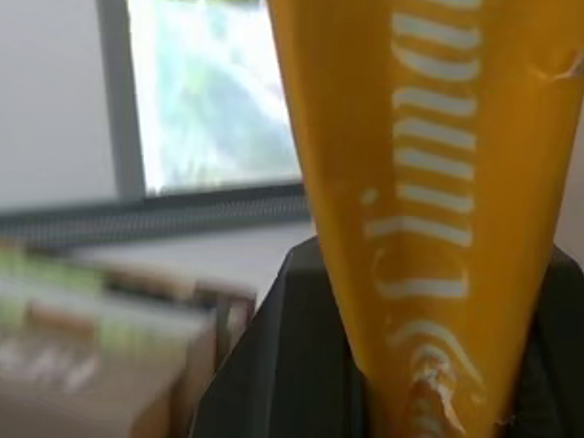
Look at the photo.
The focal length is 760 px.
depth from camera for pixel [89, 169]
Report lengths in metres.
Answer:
Somewhere near 0.800 metres.
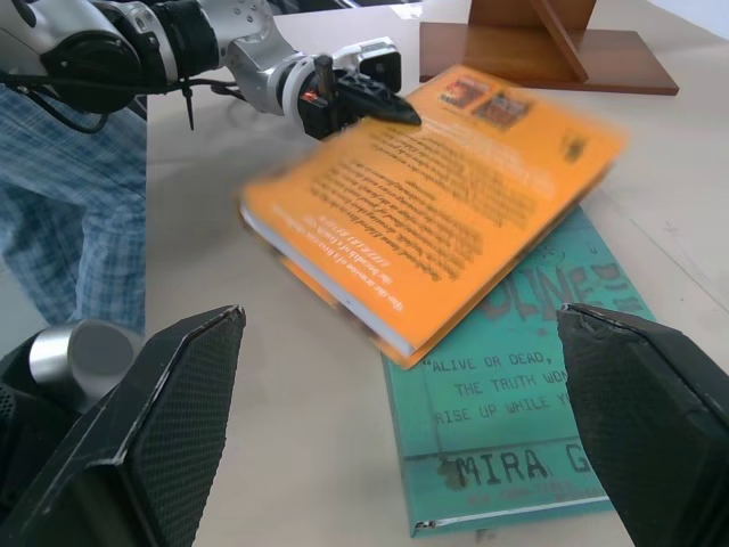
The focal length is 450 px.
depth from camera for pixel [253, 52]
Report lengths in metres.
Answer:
Somewhere near 0.372 metres.
